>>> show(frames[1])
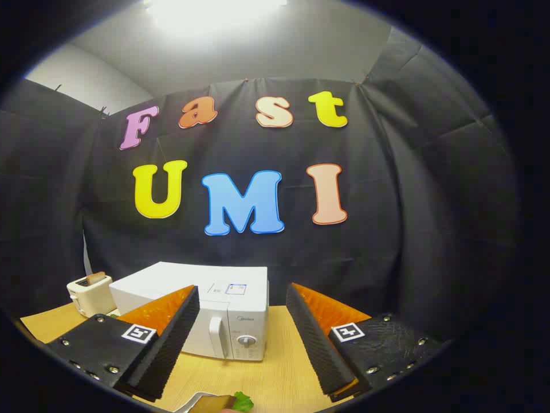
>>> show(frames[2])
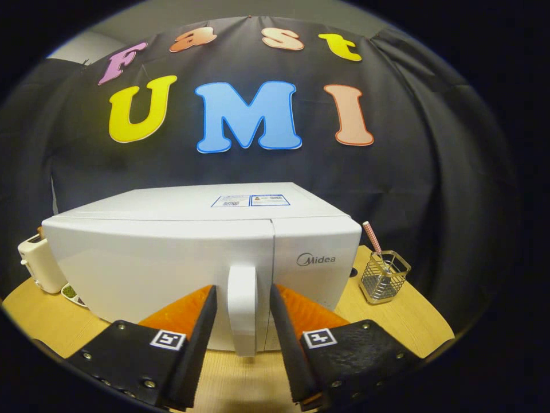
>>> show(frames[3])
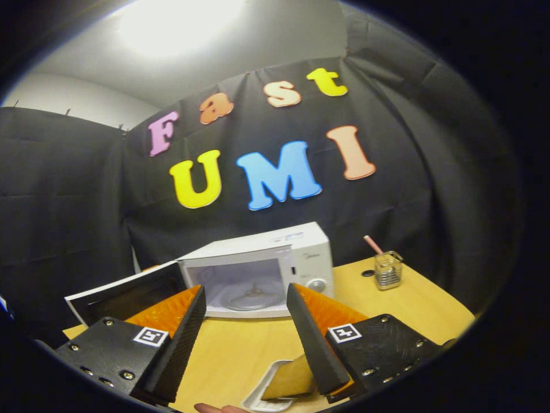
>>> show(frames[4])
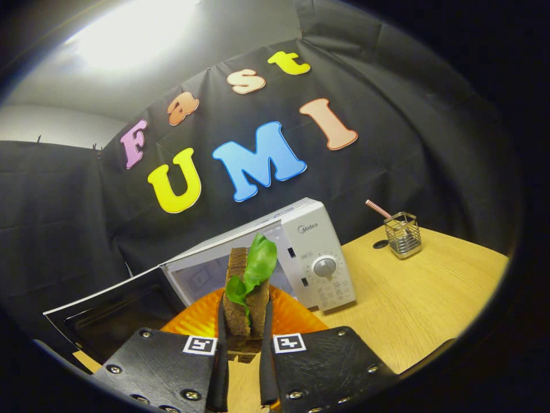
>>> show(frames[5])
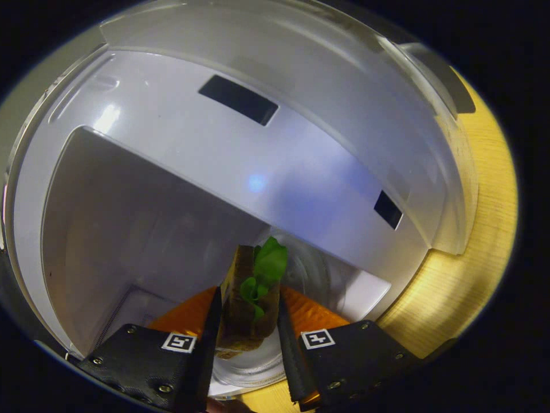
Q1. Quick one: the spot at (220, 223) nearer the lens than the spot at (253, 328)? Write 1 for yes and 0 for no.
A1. 0

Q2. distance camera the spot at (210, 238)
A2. It's about 23 cm away.

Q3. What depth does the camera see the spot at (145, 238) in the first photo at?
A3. It's roughly 75 cm from the lens.

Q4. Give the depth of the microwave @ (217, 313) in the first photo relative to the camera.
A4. I'd estimate 30 cm.

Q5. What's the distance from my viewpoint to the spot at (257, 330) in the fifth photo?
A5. Close to 8 cm.

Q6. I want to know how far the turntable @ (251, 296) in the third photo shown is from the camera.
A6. 52 cm from the camera.

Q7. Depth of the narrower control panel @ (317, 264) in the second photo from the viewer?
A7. Estimated at 14 cm.

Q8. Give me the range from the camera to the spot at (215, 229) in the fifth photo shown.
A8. Depth: 23 cm.

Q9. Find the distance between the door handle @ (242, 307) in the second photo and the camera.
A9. The depth is 11 cm.

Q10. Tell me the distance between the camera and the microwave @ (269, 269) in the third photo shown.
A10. Depth: 64 cm.

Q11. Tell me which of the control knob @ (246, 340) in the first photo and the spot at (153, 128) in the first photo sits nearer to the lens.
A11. It's the control knob @ (246, 340) in the first photo.

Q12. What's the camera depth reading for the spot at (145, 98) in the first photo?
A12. It's about 168 cm away.

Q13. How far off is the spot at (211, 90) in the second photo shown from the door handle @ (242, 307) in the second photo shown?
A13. Looks like 69 cm.

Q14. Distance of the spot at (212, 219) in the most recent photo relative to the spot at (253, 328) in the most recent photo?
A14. They're about 17 cm apart.

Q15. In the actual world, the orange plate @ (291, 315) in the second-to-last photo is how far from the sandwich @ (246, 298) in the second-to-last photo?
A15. Roughly 3 cm.

